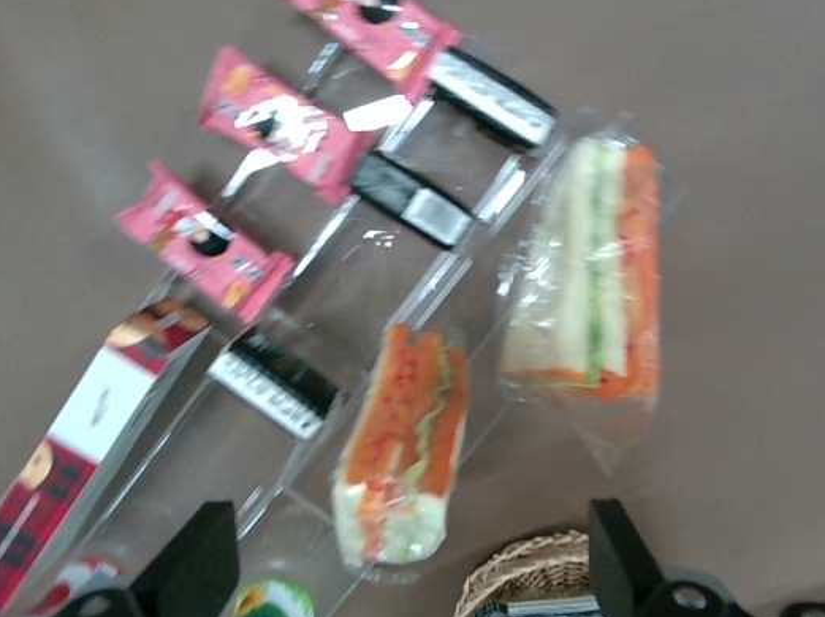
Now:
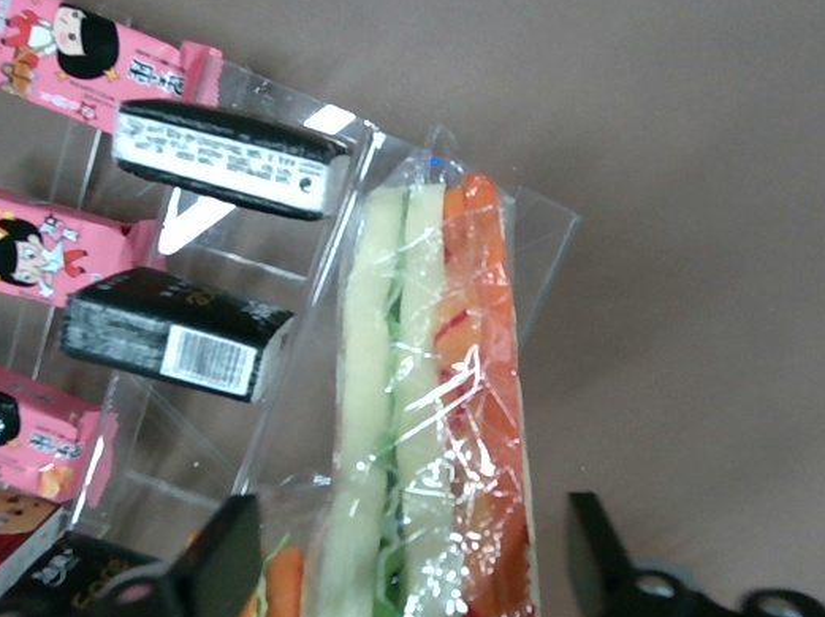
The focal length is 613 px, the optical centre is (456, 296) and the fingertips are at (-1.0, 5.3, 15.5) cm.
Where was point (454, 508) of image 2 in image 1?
[624, 299]
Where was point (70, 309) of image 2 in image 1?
[364, 160]
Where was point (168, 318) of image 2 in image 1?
[420, 183]
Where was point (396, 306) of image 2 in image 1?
[596, 198]
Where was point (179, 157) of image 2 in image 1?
[469, 88]
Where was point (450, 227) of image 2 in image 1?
[629, 168]
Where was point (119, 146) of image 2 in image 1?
[434, 72]
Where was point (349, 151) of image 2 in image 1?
[559, 114]
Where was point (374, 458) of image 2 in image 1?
[586, 261]
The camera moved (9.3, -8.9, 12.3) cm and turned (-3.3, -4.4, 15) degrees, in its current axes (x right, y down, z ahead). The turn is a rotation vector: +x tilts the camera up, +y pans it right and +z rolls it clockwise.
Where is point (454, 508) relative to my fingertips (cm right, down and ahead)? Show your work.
Same point in image 1: (624, 299)
Lens distortion: small
Corrected for the turn = (624, 299) rotated by (3.3, 4.4, -15) degrees = (666, 213)
Shift in y = 213 - 508 = -295 px
Pixels from centre = 213 - 296 = -83 px
Depth = (focal length · move down - pixels from centre · move ahead) / shift = (613 · (-8.9) - (-83) · 12.3) / (-295) = (-5455.7 - (-1020.9)) / (-295) = -4434.8 / (-295) = 15.0 cm
Right of the camera = (x - centre x) · depth / focal length = (454 - 456) · 15.0 / 613 = 0.0 cm
Down from the camera = (y - centre y) · depth / focal length = (508 - 296) · 15.0 / 613 = 5.2 cm
From the fingertips = (right, down, depth) - fingertips = (0.0, 5.2, 15.0) - (-1.0, 5.3, 15.5) = (1.0, -0.1, -0.5) cm
Between the fingers? yes
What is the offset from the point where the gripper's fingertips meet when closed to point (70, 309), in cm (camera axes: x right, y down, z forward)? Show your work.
Same point in image 1: (364, 160)
Lens distortion: small
Corrected for the turn = (364, 160) rotated by (3.3, 4.4, -15) degrees = (374, 147)
Shift in x = 374 - 70 = 304 px
Pixels from centre = 374 - 456 = -82 px
Depth = (focal length · move right - pixels from centre · move ahead) / shift = (613 · 9.3 - (-82) · 12.3) / 304 = (5700.9 - (-1008.6)) / 304 = 6709.5 / 304 = 22.1 cm
Right of the camera ≈ -14.1 cm
Down from the camera ≈ 0.5 cm
From the fingertips = (right, down, depth) - fingertips = (-14.1, 0.5, 22.1) - (-1.0, 5.3, 15.5) = (-13.1, -4.8, 6.6) cm
Between the fingers? no
